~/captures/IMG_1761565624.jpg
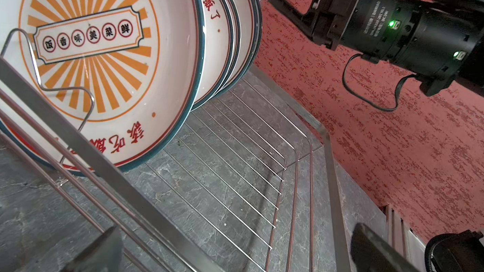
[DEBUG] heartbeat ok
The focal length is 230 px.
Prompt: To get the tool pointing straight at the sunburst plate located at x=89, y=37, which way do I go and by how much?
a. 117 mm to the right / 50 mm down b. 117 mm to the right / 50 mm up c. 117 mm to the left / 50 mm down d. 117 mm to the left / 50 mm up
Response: d

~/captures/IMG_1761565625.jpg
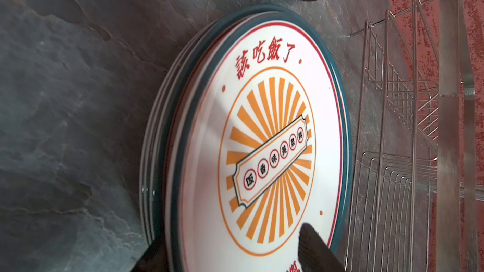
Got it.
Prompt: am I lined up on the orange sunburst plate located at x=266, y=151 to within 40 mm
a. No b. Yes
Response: b

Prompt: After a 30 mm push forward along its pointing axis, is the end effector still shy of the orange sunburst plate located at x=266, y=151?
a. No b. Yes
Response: b

